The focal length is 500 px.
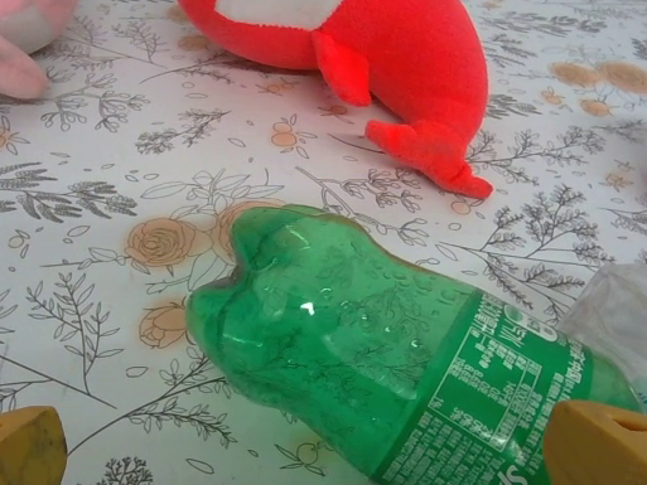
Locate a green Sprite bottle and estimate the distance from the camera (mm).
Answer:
(387, 364), 120 mm

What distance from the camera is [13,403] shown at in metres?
0.15

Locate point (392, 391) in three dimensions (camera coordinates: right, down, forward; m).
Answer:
(0.016, 0.035, 0.118)

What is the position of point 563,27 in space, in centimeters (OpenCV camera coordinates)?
(18.4, -16.6, 39.1)

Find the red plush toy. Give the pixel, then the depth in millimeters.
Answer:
(337, 30), 245 millimeters

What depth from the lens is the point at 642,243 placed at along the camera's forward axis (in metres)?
0.24

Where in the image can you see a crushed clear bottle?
(640, 321)

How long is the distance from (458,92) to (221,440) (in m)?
0.19

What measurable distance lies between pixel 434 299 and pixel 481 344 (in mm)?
17

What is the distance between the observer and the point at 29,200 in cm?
20.5

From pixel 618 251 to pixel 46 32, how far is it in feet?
0.99

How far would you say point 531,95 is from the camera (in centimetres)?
31.8

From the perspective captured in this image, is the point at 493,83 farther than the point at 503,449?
Yes

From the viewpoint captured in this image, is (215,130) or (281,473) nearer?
(281,473)

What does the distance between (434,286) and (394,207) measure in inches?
4.10

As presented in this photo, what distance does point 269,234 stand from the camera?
0.14 m

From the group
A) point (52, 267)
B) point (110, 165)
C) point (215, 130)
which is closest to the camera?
point (52, 267)

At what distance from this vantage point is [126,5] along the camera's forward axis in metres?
0.33

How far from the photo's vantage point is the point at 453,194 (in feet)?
0.80

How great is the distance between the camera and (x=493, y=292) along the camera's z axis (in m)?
0.21
